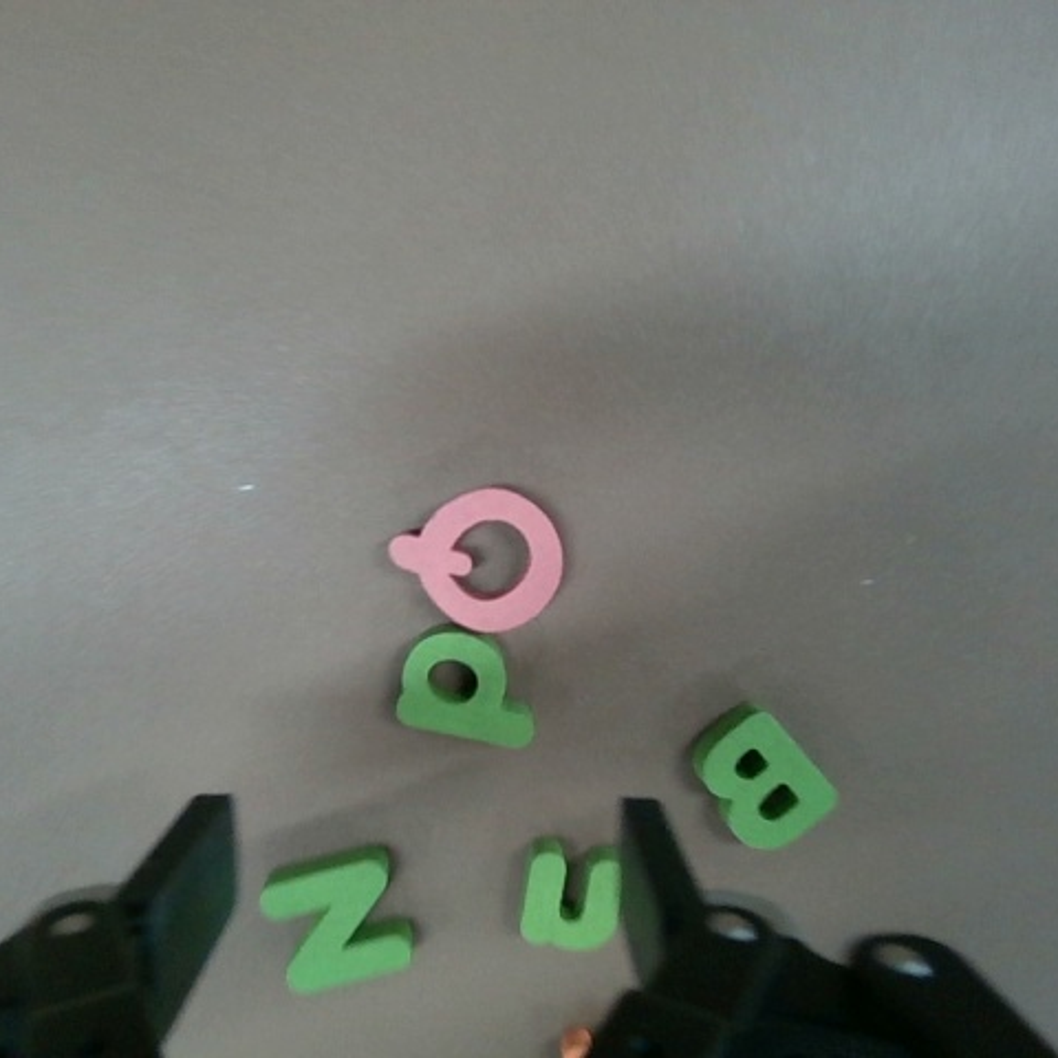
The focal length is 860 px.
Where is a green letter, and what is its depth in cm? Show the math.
Location: (336, 887)
Opposite edges: (321, 858), (353, 981)
Span in pixels = √((353 - 321)² + (981 - 858)²) = 127 px
Physical span ≈ 3.2 cm
Distance from the camera = focal length · physical span / span in pixels = 860 · 3.2 / 127 = 21.7 cm
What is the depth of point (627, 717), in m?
0.208
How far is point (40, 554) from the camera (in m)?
0.200
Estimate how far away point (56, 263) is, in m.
0.191
